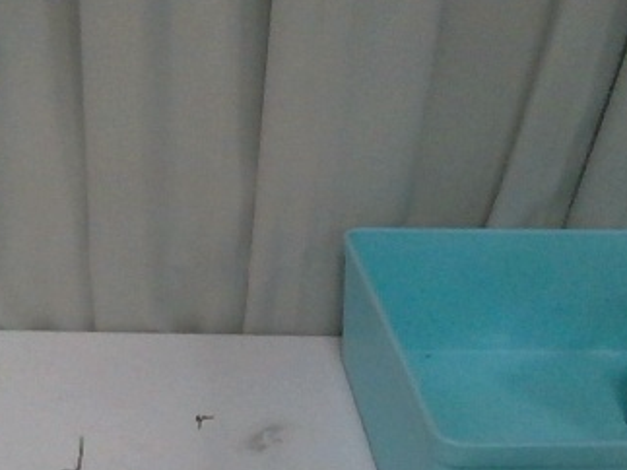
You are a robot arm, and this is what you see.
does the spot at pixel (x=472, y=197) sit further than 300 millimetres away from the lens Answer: yes
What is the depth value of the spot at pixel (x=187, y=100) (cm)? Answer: 51.3 centimetres
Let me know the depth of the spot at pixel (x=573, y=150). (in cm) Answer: 57.9 centimetres
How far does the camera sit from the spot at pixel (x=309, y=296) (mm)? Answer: 603 millimetres
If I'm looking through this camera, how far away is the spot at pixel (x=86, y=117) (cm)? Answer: 50.5 centimetres
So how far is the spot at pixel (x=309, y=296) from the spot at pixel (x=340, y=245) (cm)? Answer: 4.9 centimetres
